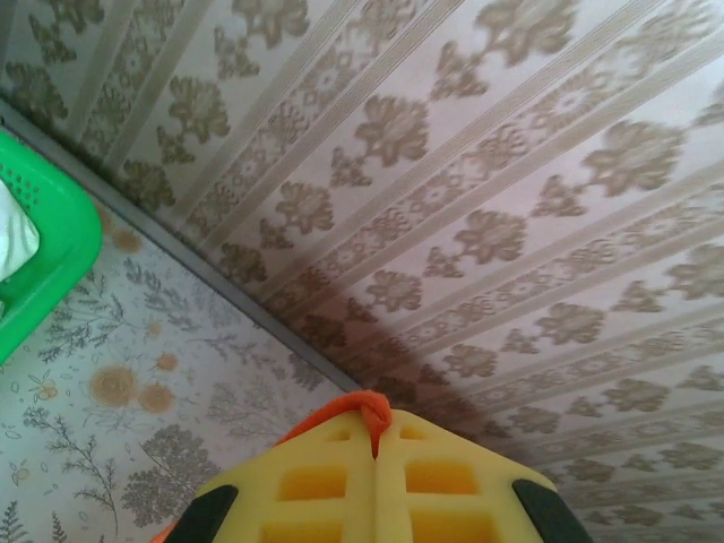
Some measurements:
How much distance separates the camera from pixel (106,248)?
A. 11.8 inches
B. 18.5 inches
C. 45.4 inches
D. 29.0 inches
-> B. 18.5 inches
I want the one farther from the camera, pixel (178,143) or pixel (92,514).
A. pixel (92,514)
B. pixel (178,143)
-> B. pixel (178,143)
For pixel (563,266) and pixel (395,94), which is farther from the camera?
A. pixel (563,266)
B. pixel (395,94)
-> A. pixel (563,266)
